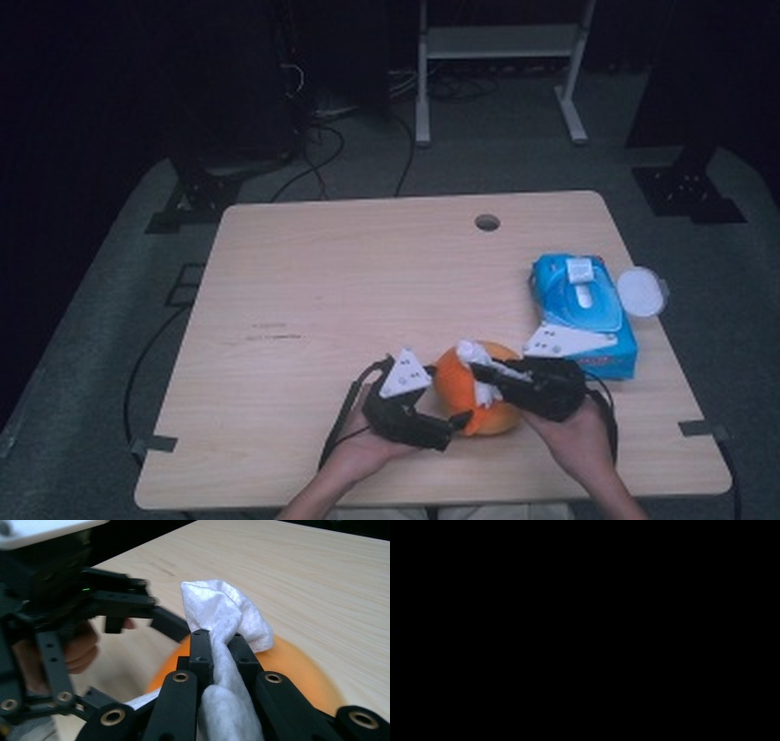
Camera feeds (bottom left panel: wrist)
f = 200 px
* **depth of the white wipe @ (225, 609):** 4.4 inches
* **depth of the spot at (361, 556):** 13.9 inches
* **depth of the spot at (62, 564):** 4.8 inches
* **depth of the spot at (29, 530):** 3.9 inches
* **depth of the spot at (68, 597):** 5.6 inches
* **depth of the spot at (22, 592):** 4.6 inches
